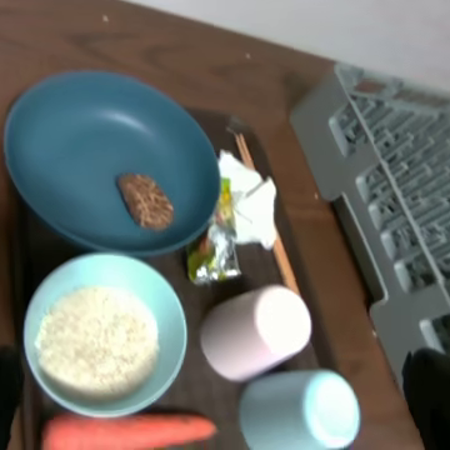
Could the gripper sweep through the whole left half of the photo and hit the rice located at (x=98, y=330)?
yes
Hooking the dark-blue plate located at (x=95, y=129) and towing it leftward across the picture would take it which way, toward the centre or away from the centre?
away from the centre
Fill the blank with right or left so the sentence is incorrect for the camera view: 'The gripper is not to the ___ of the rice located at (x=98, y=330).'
right
